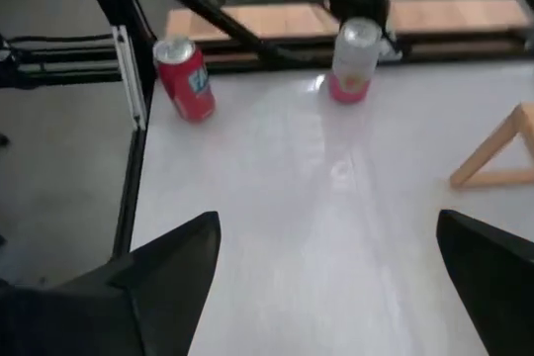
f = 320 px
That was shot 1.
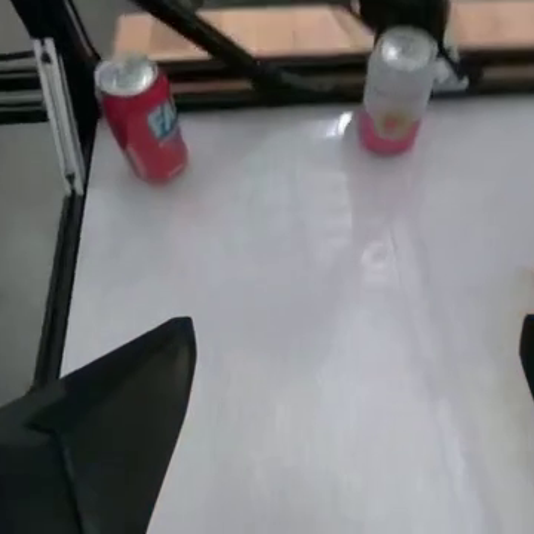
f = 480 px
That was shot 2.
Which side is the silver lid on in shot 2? left
